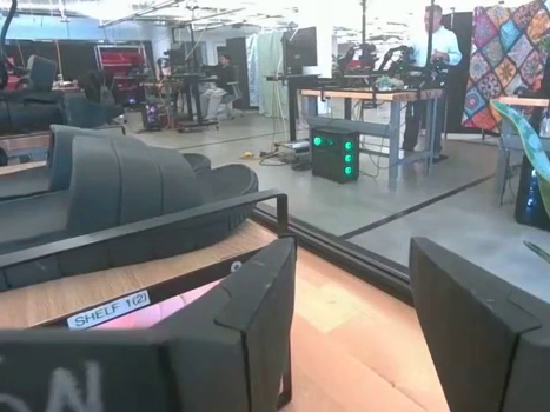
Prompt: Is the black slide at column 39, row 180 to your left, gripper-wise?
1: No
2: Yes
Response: 2

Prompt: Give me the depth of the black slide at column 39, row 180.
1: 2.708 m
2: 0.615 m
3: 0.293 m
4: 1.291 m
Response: 3

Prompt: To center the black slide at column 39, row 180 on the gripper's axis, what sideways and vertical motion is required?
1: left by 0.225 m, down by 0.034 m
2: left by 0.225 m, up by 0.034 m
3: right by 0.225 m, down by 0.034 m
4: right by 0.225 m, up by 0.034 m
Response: 1

